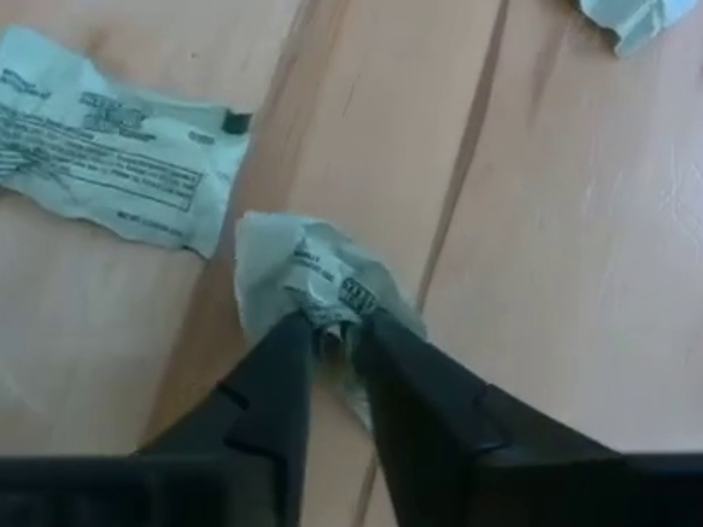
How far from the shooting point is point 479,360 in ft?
0.40

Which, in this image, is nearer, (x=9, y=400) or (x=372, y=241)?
(x=9, y=400)

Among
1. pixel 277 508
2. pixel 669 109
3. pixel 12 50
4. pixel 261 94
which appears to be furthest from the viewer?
pixel 669 109

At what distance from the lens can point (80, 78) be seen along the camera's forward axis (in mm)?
96

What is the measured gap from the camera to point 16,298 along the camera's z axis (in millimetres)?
96

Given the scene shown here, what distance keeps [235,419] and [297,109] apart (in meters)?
0.07

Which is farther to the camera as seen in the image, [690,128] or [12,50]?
[690,128]

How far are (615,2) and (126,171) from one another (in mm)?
118

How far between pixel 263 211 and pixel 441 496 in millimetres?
63

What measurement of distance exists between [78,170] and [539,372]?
101mm

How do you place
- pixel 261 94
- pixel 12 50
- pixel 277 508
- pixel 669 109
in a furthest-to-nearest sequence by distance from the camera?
pixel 669 109 → pixel 261 94 → pixel 12 50 → pixel 277 508

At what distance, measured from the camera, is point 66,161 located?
94 millimetres

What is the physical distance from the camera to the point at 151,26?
10.9cm

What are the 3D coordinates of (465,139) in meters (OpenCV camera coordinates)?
(0.025, -0.027, 0.126)

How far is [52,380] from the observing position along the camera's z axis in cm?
9.7

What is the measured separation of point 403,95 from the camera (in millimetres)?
123

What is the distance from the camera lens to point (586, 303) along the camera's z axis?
0.13 metres

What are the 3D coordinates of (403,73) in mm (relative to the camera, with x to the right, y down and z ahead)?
(11, -41, 123)

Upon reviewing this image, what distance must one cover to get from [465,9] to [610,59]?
0.04 m

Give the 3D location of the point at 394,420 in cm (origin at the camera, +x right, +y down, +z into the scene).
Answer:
(0.6, 2.4, 8.8)

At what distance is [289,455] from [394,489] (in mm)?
30

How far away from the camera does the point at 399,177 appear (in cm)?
12.0
